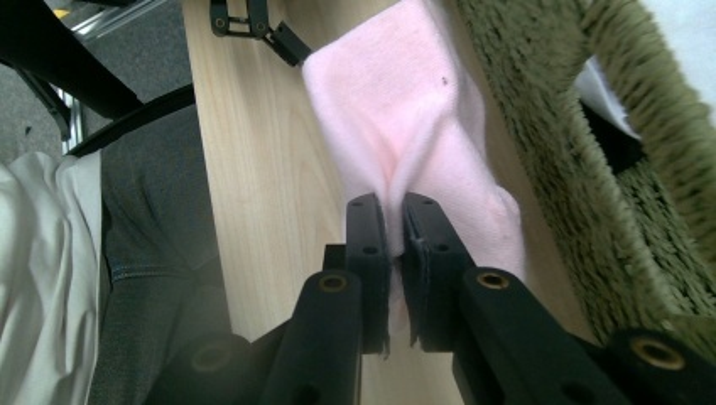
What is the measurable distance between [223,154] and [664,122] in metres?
0.236

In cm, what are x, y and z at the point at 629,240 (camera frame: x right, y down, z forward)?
(8.9, 1.3, 11.9)

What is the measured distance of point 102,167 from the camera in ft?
1.205

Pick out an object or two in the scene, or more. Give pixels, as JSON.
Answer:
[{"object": "pink cloth", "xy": [406, 127]}]

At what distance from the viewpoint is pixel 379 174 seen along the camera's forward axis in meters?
0.120

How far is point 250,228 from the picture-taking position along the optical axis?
0.237m

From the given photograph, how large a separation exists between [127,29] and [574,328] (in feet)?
5.148

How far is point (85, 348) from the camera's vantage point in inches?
11.58

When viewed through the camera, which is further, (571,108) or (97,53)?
(97,53)

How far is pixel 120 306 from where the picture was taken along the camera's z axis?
0.319m

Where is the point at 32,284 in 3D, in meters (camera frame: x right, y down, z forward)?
(-0.249, 0.063, 0.280)

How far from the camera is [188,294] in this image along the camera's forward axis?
35.8 centimetres

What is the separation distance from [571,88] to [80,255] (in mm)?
378

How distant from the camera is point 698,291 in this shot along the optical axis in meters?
0.167

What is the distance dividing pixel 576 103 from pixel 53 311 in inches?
14.53

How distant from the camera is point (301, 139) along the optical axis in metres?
0.241

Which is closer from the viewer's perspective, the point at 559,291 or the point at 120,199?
the point at 559,291

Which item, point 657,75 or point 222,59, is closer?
point 657,75
